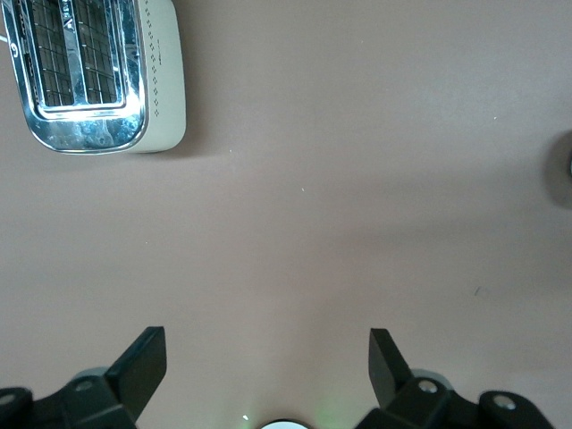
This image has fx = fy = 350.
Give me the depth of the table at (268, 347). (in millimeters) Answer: 666 millimeters
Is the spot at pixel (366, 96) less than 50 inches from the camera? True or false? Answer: true
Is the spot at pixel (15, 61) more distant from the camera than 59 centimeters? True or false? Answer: false
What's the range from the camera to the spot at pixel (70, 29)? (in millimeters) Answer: 399 millimeters
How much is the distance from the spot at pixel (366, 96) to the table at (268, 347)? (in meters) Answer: 0.491 meters
